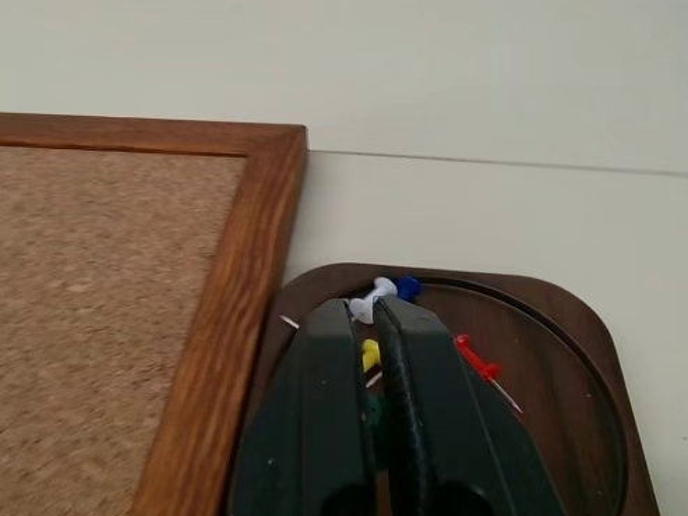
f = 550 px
the point at [50, 272] camera depth - 156 mm
the point at [536, 299] z distance from camera - 156 mm
the point at [391, 244] depth estimate - 180 mm
straight-line distance the point at [99, 328] to the point at [6, 393] - 27 mm
distance from camera to the point at [98, 375] - 134 mm
